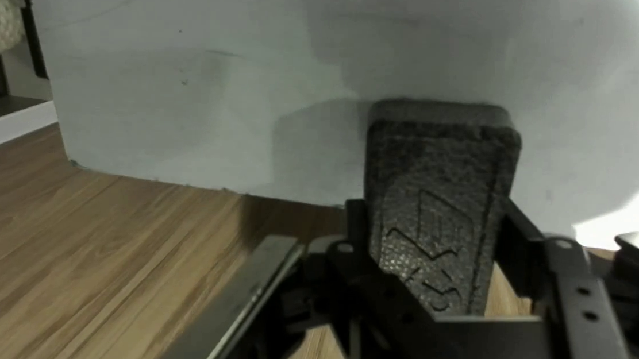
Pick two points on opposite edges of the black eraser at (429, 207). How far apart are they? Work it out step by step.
Physical size ~ 4.3 cm
Endpoints: (365, 203), (502, 212)
Size in the image = sqrt((502 - 365)**2 + (212 - 203)**2) = 137 px
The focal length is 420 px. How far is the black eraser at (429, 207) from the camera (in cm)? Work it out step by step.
Depth = focal length * physical size / size in the image = 420 * 4.3 / 137 = 13.2 cm
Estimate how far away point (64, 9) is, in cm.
19.0
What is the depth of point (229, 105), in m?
0.194
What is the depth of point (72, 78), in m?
0.204
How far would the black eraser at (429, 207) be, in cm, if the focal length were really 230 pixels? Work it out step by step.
Depth = focal length * physical size / size in the image = 230 * 4.3 / 137 = 7.2 cm
